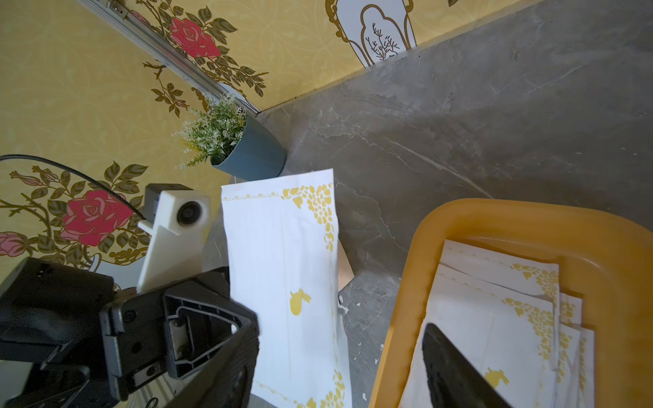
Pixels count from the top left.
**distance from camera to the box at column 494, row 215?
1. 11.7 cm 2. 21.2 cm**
2. 21.2 cm

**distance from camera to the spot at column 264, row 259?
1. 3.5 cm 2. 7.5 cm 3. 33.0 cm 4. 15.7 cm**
4. 15.7 cm

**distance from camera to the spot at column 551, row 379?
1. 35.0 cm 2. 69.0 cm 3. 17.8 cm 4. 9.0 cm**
3. 17.8 cm

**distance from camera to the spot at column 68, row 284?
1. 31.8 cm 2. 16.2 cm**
2. 16.2 cm

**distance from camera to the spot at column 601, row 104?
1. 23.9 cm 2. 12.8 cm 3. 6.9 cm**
1. 23.9 cm

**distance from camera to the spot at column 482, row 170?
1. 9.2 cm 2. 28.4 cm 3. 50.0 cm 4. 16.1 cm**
2. 28.4 cm

